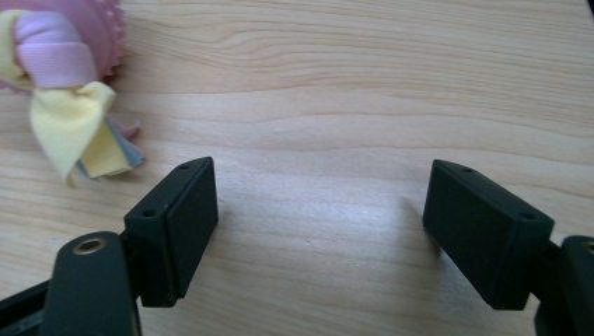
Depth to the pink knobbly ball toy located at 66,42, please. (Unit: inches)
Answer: Roughly 3.5 in
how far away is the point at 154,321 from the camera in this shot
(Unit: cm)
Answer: Roughly 8.7 cm
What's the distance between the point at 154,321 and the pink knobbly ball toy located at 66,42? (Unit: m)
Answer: Roughly 0.085 m
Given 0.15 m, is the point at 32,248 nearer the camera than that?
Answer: Yes
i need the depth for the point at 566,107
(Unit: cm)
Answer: Roughly 12.7 cm
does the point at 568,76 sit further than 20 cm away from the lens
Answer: No
